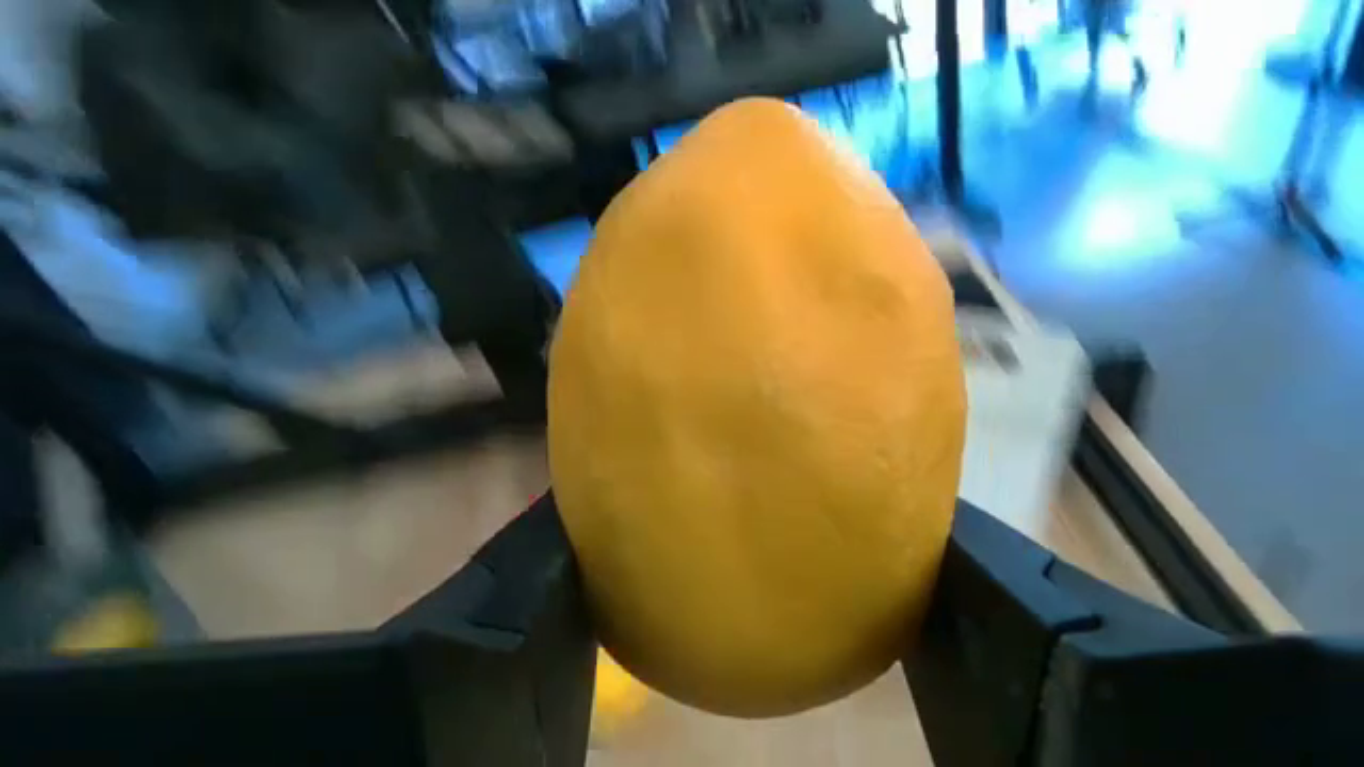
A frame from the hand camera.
The estimate for the length of the fruit at [751, 399] is 0.069 metres.
The width of the fruit at [751, 399] is 0.045 metres.
The fruit at [751, 399] appears at a camera distance of 0.066 metres.
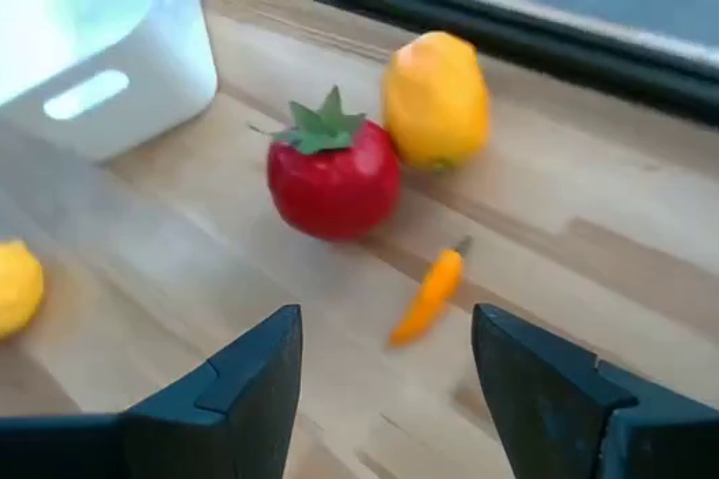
The width of the yellow-orange fruit at [435, 93] is 0.052 metres.
The yellow-orange fruit at [435, 93] appears at a camera distance of 0.208 metres.
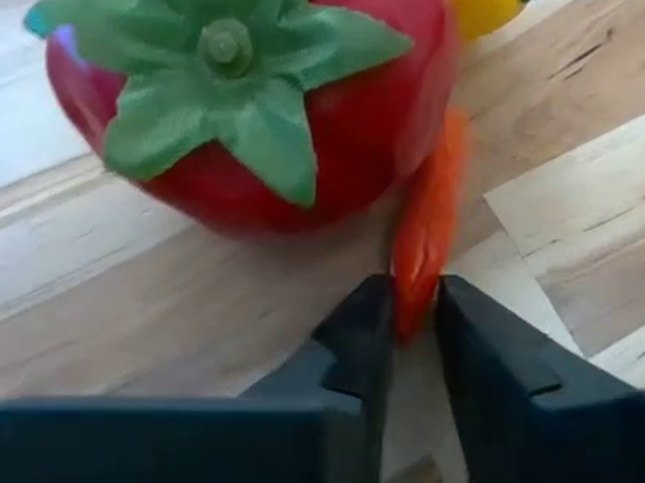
The width of the thin orange-red pepper at [427, 218] is 0.013 metres.
The thin orange-red pepper at [427, 218] appears at a camera distance of 0.107 metres.
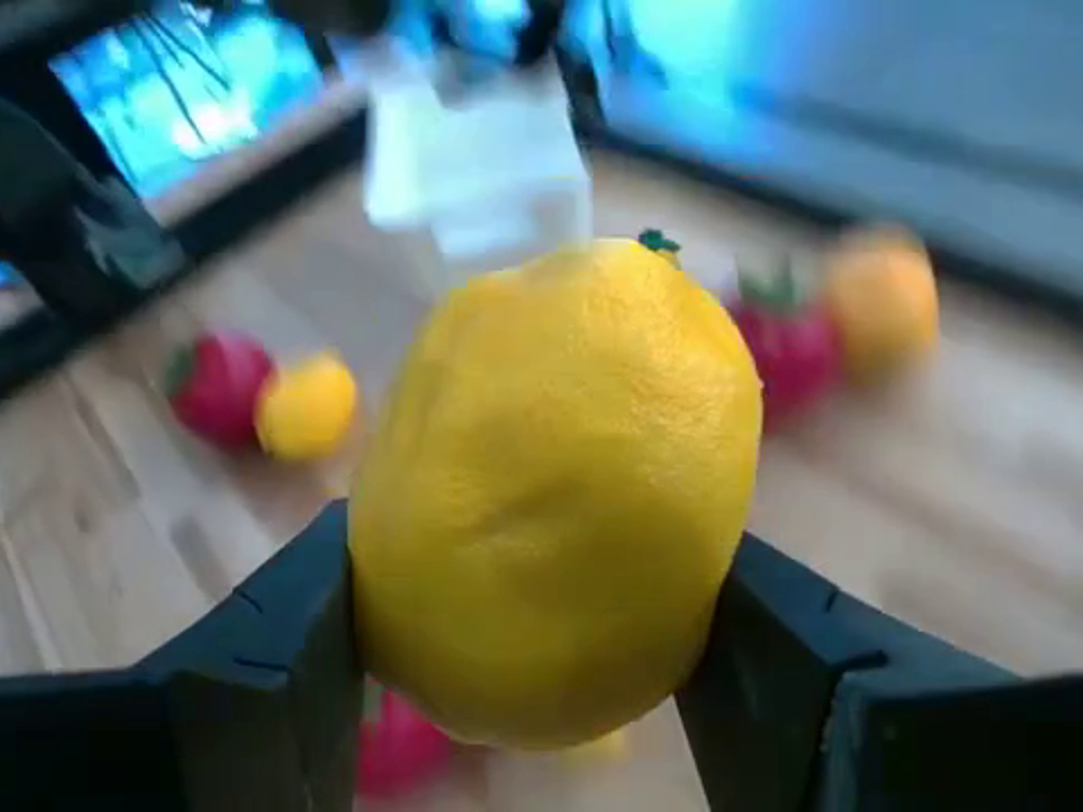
The width of the lemon at [556, 483] is 0.042 metres.
The lemon at [556, 483] appears at a camera distance of 0.074 metres.
